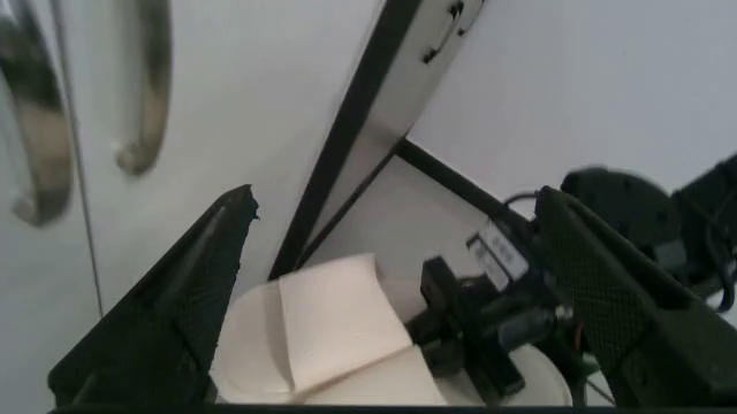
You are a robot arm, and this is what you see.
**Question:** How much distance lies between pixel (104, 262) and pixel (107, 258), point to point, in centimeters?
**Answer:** 0.4 centimeters

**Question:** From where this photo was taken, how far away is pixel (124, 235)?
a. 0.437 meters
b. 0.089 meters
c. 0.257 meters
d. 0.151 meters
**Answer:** c

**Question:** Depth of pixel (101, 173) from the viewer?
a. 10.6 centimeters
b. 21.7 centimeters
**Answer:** b

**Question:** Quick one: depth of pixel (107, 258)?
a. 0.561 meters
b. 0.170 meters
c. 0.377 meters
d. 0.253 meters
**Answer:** d

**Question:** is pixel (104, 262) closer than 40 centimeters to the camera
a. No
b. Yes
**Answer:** b

